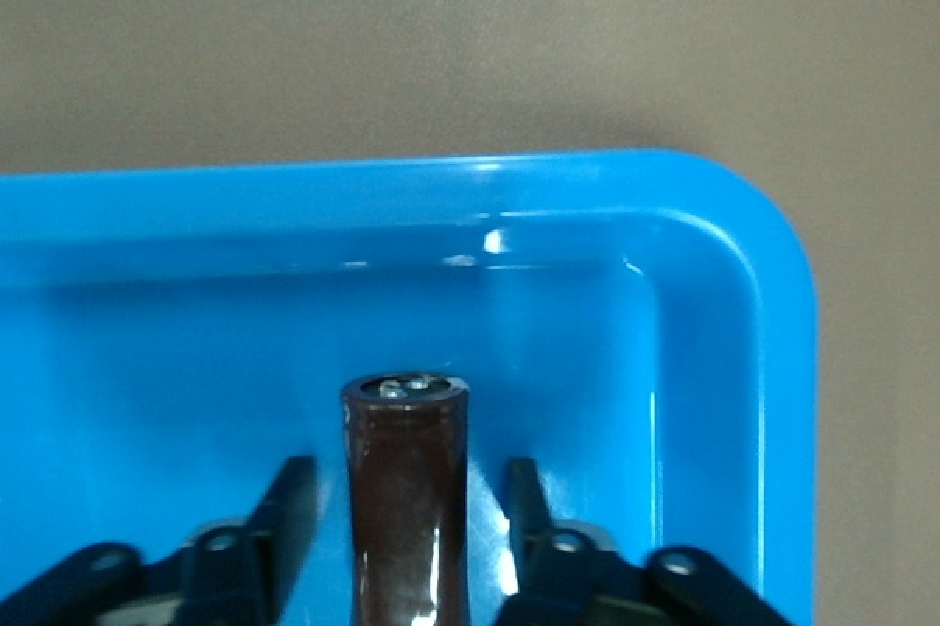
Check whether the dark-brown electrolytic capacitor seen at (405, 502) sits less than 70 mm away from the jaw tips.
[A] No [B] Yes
[B] Yes
